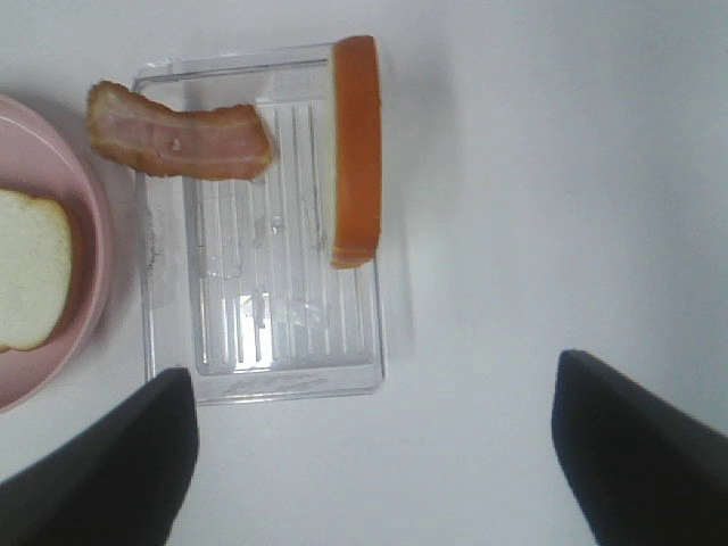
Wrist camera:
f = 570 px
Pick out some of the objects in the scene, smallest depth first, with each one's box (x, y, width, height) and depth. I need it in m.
- bread slice: [322, 35, 60, 233]; 0.229 m
- bacon slice: [86, 81, 186, 99]; 0.297 m
- bread slice: [0, 190, 73, 160]; 0.350 m
- clear plastic tray: [134, 46, 249, 358]; 0.365 m
- pink bowl: [0, 96, 111, 316]; 0.367 m

